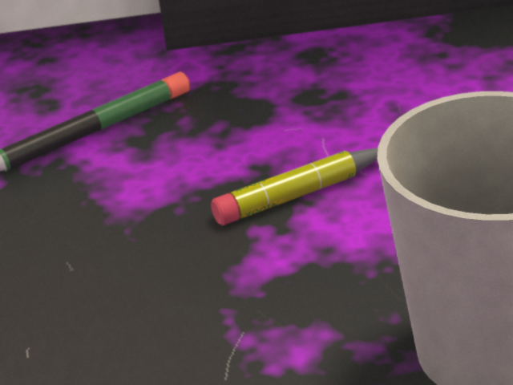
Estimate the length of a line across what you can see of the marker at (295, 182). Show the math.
True size: about 1.2 cm
Opposite edges: (291, 170), (301, 196)
Size in the image = sqrt((301 - 291)^2 + (196 - 170)^2) = 28 px
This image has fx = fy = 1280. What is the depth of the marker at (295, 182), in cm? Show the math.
Depth = focal length * true size / size in the image = 1280 * 1.2 / 28 = 54.9 cm
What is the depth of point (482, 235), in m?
0.39
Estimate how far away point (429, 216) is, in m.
0.40
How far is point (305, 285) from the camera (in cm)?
50.9
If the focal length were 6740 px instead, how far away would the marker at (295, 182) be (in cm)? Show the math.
Depth = focal length * true size / size in the image = 6740 * 1.2 / 28 = 288.9 cm
